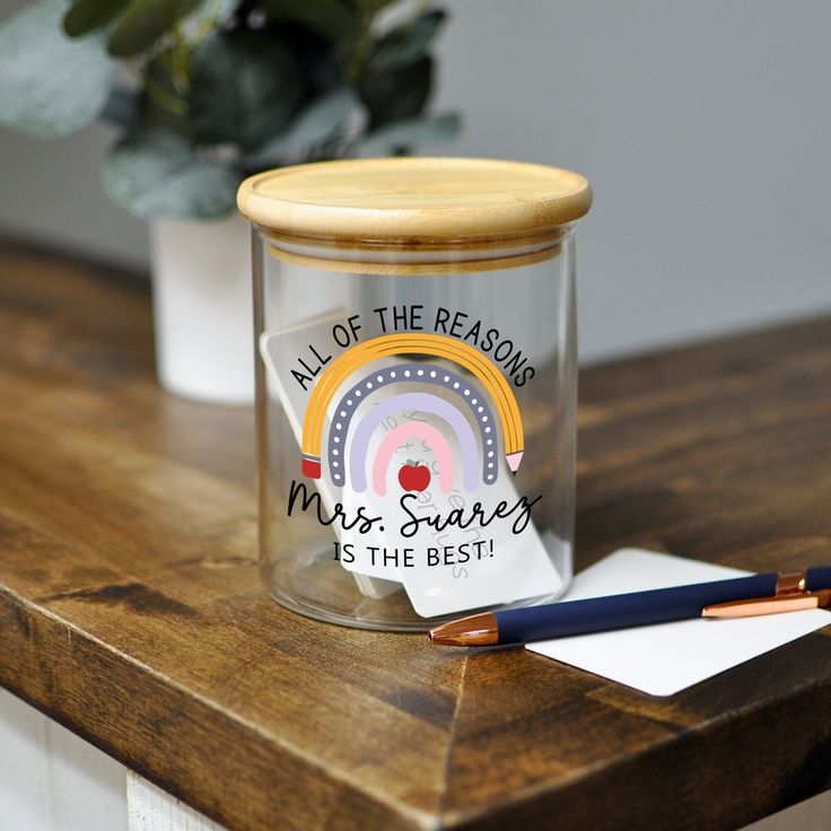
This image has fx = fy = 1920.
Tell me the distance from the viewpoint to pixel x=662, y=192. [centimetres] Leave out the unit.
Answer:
108.8
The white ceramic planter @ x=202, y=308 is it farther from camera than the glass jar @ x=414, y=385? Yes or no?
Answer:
yes
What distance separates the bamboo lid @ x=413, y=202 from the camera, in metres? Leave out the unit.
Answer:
0.511
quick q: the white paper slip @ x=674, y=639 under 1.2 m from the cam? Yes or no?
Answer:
yes
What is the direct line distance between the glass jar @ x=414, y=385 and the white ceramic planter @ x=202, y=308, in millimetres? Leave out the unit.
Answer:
281
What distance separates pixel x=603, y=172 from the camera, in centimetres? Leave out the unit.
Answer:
107.0
